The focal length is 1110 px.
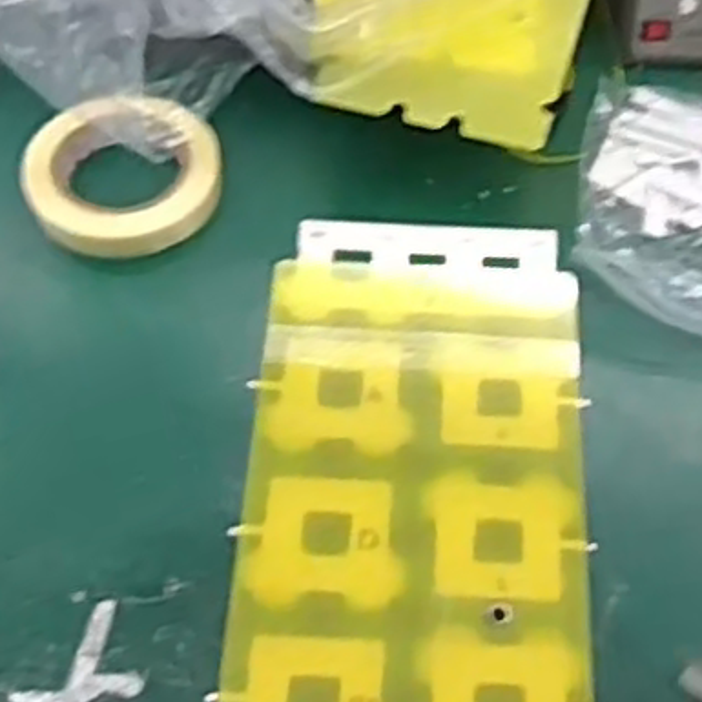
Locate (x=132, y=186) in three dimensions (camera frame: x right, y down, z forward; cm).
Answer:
(-13.9, -10.4, 74.6)

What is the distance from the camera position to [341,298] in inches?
19.93

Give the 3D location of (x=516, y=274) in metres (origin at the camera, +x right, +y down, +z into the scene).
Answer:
(0.077, -0.035, 0.513)

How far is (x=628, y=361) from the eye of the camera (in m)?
0.64

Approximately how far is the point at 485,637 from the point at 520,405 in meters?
0.11

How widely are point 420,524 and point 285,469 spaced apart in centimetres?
6.0

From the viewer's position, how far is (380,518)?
0.44 meters

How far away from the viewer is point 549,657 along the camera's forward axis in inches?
15.98

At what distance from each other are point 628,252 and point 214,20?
0.905 ft

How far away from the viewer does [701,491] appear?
0.60 m

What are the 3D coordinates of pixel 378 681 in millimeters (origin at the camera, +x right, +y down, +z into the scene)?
(10, 124, 407)

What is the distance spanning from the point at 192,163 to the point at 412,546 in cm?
35.8

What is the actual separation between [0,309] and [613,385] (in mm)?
364

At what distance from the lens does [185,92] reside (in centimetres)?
70.8

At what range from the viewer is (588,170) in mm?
709

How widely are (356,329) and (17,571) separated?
9.11 inches

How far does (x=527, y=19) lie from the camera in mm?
679

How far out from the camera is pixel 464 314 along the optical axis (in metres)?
0.50
